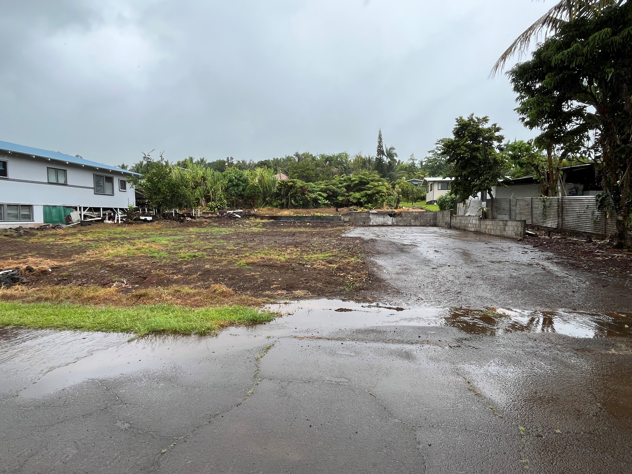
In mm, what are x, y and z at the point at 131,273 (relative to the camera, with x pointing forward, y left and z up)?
(7910, 4208, -822)

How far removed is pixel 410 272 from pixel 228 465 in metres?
6.82

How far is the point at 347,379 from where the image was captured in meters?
3.16

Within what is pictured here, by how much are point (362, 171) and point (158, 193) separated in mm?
24279

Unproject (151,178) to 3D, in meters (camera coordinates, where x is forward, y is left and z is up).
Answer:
(24.77, 11.75, 4.18)

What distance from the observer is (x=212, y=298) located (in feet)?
19.3

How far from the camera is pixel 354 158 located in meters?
59.1

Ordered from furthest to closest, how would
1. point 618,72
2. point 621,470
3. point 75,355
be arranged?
point 618,72
point 75,355
point 621,470

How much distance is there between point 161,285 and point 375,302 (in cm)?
416

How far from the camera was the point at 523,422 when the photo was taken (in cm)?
251

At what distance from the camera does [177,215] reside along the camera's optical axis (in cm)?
2780

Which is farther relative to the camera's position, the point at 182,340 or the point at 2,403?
the point at 182,340

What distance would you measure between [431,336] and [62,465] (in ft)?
12.0

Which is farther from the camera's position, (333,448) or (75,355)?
(75,355)

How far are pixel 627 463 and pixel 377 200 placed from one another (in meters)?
32.4

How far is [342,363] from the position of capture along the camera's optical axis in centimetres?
350

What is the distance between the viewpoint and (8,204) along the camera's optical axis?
64.6 feet

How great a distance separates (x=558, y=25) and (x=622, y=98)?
2936 millimetres

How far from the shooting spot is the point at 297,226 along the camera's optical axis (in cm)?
2531

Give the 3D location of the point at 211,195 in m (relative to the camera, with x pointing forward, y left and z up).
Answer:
(32.41, 9.77, 3.91)

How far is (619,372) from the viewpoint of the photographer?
328 cm

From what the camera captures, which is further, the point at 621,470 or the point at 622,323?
the point at 622,323

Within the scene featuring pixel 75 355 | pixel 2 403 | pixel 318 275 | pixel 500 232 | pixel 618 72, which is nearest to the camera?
pixel 2 403
